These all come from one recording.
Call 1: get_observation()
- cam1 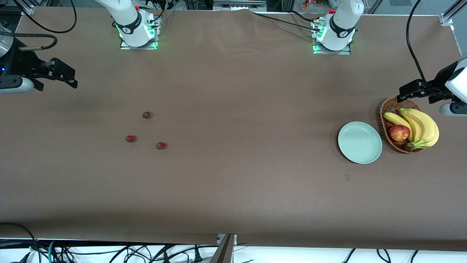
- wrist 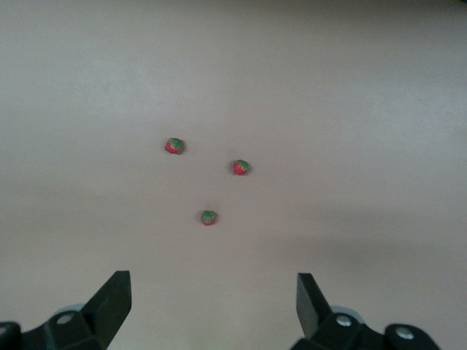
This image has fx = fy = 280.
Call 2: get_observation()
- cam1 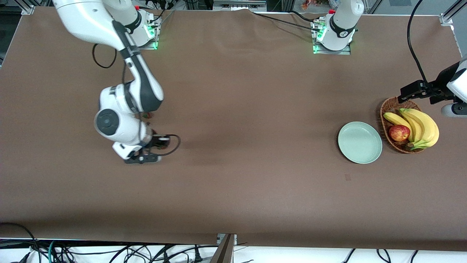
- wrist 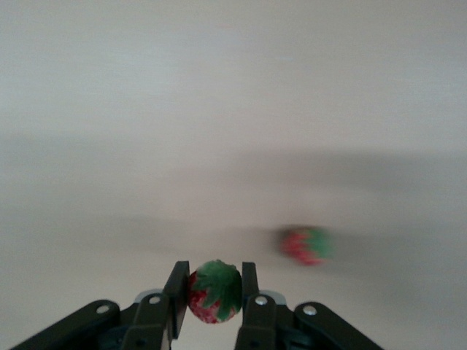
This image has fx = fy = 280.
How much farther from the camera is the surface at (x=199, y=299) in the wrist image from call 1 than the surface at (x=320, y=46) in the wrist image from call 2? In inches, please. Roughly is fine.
17 in

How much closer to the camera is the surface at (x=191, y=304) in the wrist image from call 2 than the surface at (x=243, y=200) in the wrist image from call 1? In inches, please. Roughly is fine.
19 in

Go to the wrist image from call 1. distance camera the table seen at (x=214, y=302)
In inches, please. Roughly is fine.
~26 in

